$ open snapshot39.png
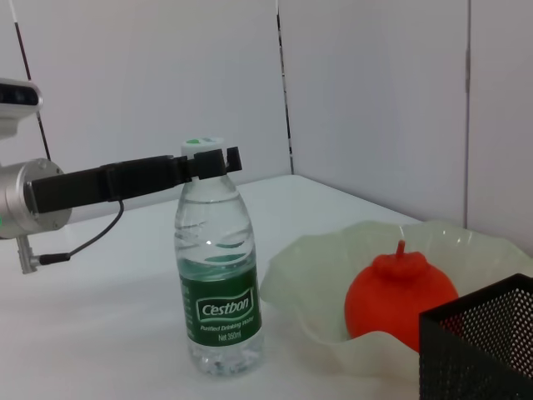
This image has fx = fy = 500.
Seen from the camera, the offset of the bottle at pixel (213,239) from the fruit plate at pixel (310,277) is 3.1 in to the left, 1.7 in up and 4.2 in back.
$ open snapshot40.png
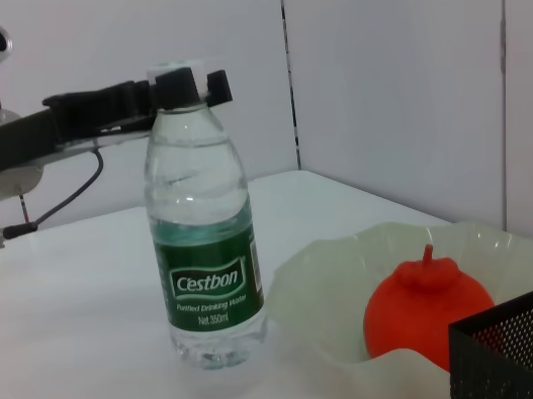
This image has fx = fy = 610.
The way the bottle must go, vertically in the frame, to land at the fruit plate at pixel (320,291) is down.
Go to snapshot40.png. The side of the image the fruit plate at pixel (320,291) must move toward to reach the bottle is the left.
